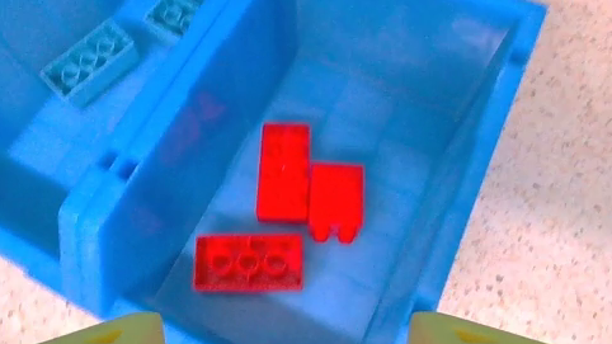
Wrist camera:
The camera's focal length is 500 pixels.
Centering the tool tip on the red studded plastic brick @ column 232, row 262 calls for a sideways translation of 29mm to the left.
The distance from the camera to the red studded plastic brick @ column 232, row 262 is 296mm.
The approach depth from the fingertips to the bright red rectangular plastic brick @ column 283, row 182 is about 204mm.
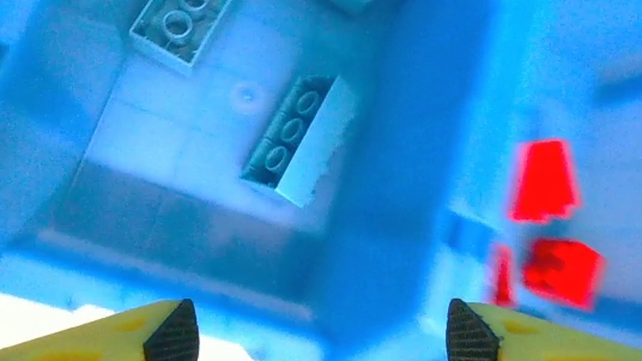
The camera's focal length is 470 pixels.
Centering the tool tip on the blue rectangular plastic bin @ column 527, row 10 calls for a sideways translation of 74mm to the right.
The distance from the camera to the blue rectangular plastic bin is 169mm.
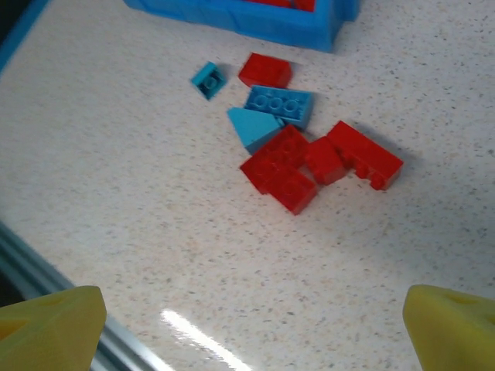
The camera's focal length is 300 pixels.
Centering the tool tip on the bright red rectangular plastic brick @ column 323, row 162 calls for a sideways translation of 61mm to the right.
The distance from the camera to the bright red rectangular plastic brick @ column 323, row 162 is 255mm.
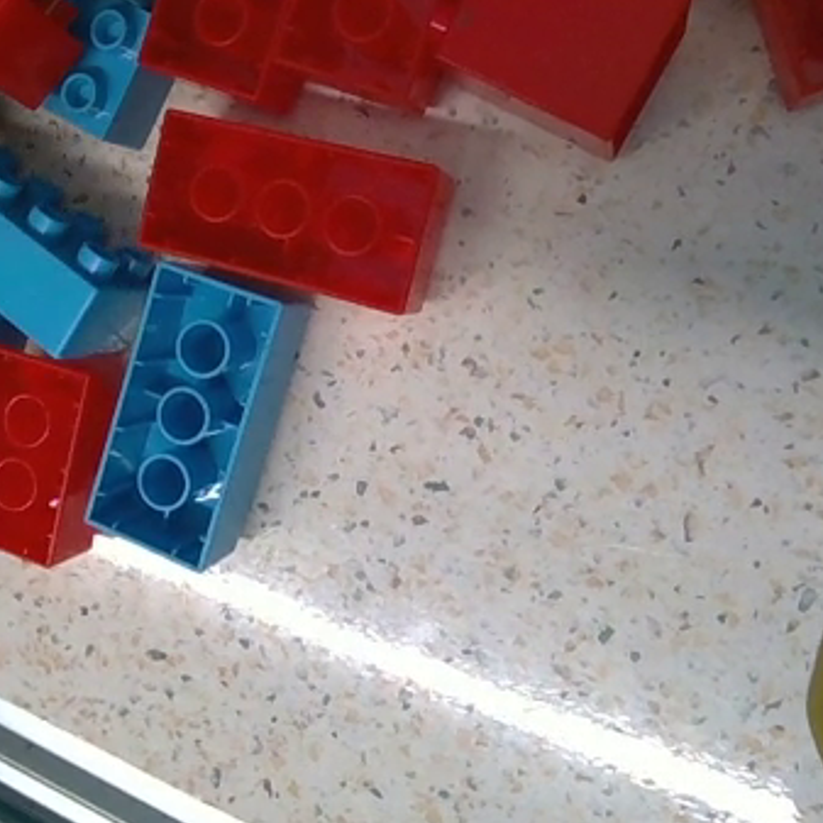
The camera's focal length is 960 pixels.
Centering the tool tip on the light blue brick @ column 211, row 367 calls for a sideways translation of 27mm to the left.
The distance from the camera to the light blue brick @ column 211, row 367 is 215mm.
